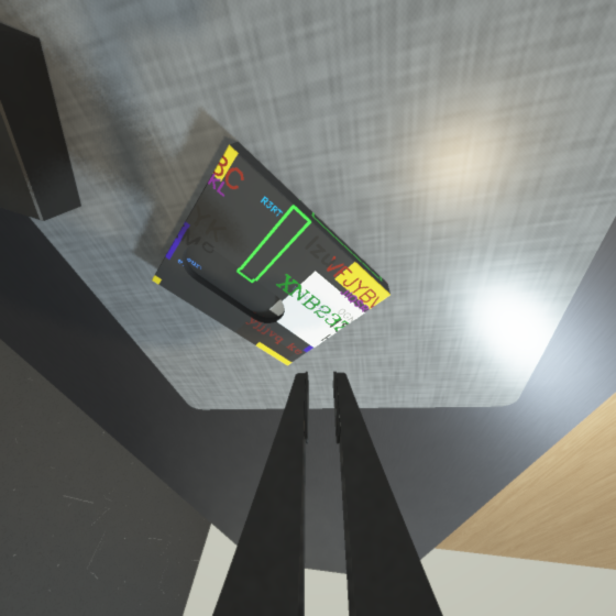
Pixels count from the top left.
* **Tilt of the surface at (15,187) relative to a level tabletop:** 0°
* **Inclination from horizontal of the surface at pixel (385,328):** 0°
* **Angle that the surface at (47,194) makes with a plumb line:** 0°
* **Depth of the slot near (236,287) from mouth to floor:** 0.6 cm
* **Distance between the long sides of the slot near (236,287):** 2.8 cm
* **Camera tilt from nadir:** 39°
